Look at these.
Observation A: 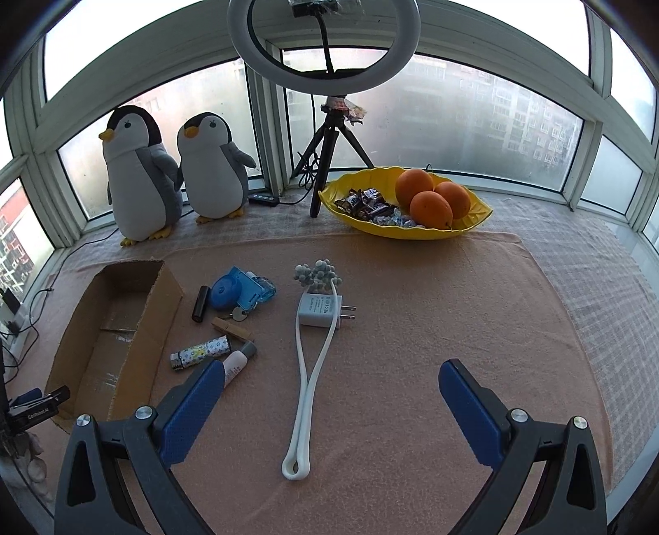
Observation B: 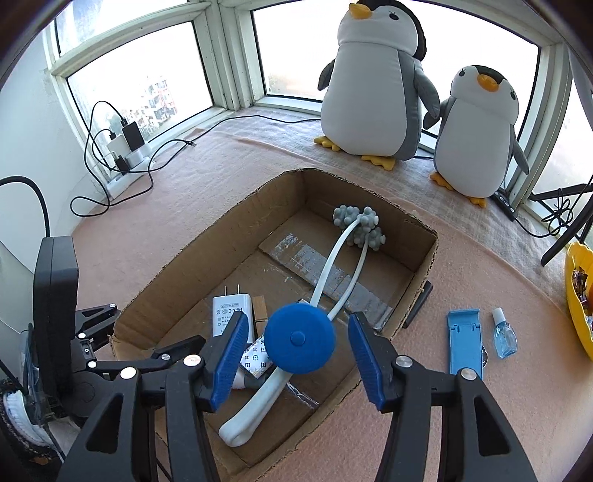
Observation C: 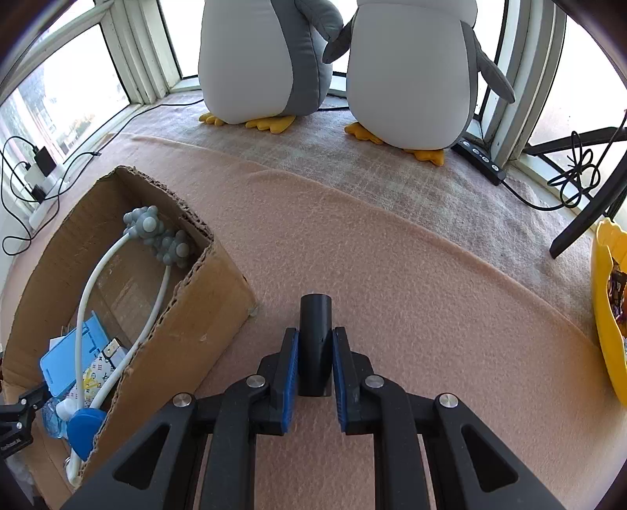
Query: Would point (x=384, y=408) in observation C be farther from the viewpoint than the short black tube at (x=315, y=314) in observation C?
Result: No.
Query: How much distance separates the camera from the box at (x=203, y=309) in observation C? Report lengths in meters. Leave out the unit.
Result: 0.091
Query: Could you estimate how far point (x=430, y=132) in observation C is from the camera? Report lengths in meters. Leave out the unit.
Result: 0.172
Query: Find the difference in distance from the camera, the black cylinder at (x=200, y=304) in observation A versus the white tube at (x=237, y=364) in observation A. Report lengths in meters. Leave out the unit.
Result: 0.057
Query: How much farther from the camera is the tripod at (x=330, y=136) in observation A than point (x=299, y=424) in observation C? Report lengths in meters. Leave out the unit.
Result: 0.266
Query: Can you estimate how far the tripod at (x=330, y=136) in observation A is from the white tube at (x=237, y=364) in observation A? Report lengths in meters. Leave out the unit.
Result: 0.373
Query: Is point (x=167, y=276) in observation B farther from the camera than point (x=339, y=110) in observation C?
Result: No.
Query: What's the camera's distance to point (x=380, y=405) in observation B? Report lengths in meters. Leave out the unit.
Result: 0.062
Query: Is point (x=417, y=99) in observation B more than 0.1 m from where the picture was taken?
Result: Yes.
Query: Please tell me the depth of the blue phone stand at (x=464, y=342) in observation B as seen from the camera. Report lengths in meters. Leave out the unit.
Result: 0.165
